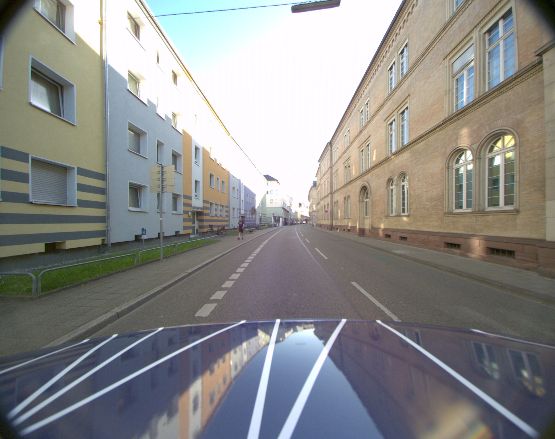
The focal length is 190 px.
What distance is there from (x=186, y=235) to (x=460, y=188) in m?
15.8

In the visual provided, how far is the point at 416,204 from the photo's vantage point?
35.3 ft

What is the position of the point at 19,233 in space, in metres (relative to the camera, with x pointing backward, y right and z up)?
(-5.25, -6.97, -0.31)

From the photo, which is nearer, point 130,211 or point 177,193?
point 130,211

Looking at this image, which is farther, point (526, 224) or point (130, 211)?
point (130, 211)

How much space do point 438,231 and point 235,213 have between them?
22.3 metres

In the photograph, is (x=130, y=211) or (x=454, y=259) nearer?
(x=454, y=259)

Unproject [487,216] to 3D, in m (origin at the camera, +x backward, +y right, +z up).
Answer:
(-6.84, 7.34, 0.18)

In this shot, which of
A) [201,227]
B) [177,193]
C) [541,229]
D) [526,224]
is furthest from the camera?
[201,227]

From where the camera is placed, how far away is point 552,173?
4911 millimetres

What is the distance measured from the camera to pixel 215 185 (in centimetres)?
1954

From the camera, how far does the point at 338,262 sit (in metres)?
7.90

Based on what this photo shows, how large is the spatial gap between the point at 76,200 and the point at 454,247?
48.8 feet

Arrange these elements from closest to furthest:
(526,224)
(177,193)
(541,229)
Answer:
(541,229), (526,224), (177,193)

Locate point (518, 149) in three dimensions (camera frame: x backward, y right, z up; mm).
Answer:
(-5951, 7339, 2212)

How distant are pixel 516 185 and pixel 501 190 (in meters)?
0.66

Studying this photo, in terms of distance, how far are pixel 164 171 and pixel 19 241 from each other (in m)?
4.09

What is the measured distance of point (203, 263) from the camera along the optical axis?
25.2ft

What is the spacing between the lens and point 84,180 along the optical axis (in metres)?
6.98

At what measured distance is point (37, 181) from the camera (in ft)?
19.2

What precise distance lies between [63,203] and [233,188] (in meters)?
20.2

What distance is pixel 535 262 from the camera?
18.0 ft

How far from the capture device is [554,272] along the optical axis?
15.8 feet
